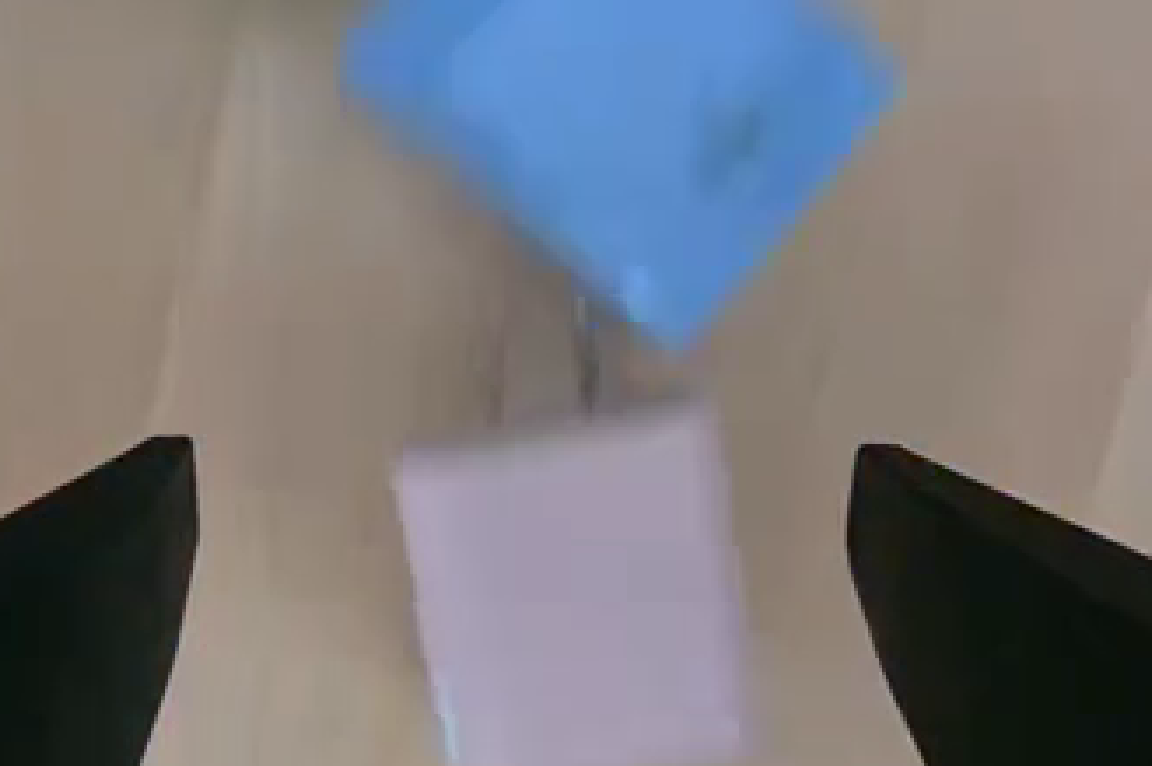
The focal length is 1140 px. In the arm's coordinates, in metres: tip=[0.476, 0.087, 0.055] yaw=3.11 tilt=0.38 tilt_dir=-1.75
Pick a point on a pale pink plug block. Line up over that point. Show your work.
Pale pink plug block: at (568, 543)
Spot straight below the gripper: (467, 439)
Offset right in the image ≈ 0.011 m
Offset up in the image ≈ -0.012 m
Image right, in the arm's axes = (cos(yaw), sin(yaw)) = (cos(3.11), sin(3.11)) = (-1.000, 0.032)
Image up, in the arm's axes = (-sin(yaw), cos(yaw)) = (-0.032, -1.000)
Move = offset right × image right + offset up × image up = 0.011 × (-1.000, 0.032) + (-0.012) × (-0.032, -1.000) = (-0.011, 0.012) m
Target = tip + move = (0.476, 0.087) + (-0.011, 0.012) = (0.465, 0.099) m
Length of the move = √((-0.011)² + 0.012²) = 0.016 m
Lined up already (within 0.02 m)? 0.016 < 0.02, so yes
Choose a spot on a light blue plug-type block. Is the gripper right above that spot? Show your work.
Light blue plug-type block: at (607, 50)
Spot straight below the gripper: (467, 439)
Offset right in the image ≈ 0.014 m
Offset up in the image ≈ 0.049 m
Image right, in the arm's axes = (cos(yaw), sin(yaw)) = (cos(3.11), sin(3.11)) = (-1.000, 0.032)
Image up, in the arm's axes = (-sin(yaw), cos(yaw)) = (-0.032, -1.000)
Move = offset right × image right + offset up × image up = 0.014 × (-1.000, 0.032) + 0.049 × (-0.032, -1.000) = (-0.016, -0.049) m
Target = tip + move = (0.476, 0.087) + (-0.016, -0.049) = (0.460, 0.038) m
Length of the move = √((-0.016)² + (-0.049)²) = 0.052 m
Lined up (within 0.02 m)? 0.052 ≥ 0.02, so no
